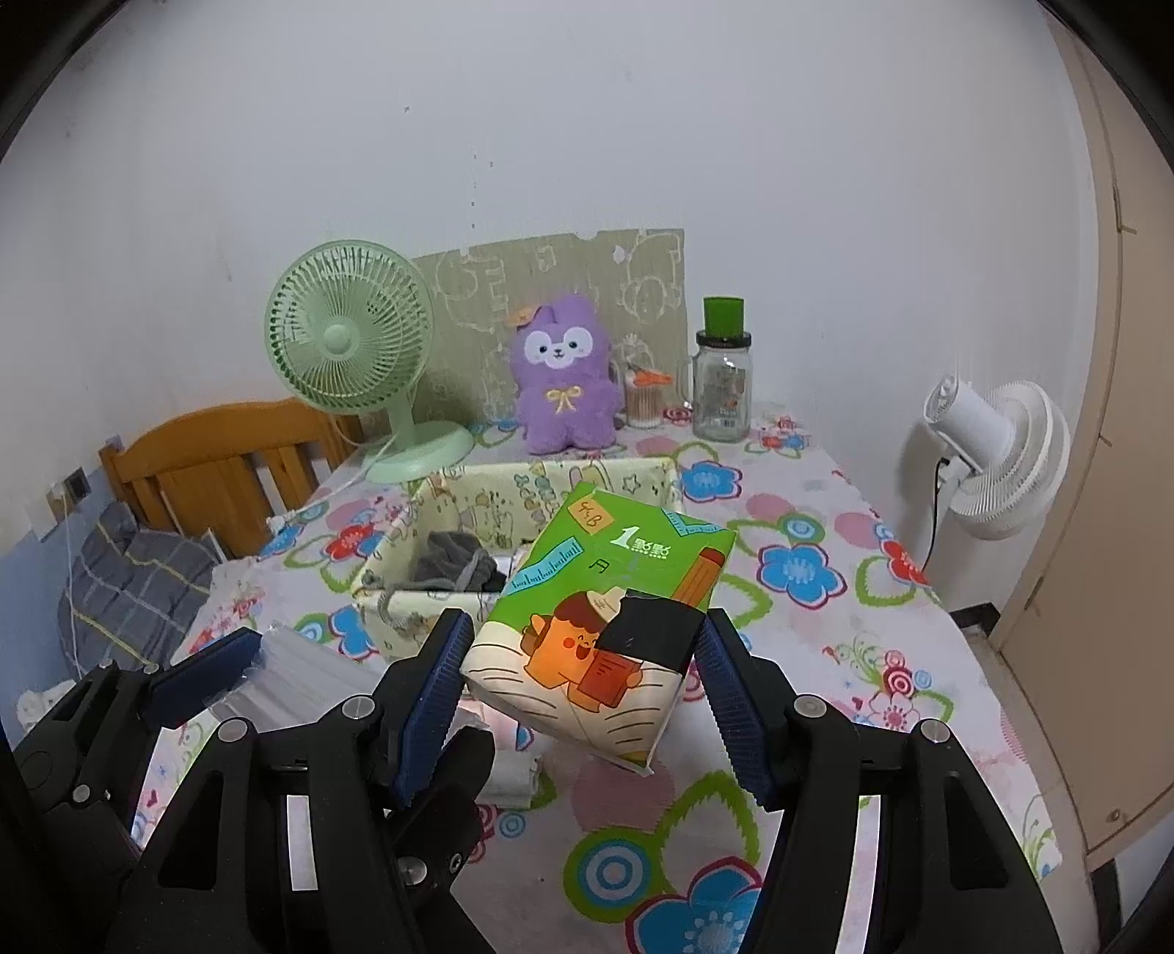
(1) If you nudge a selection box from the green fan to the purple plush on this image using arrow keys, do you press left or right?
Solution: right
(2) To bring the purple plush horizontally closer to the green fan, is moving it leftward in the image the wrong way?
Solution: no
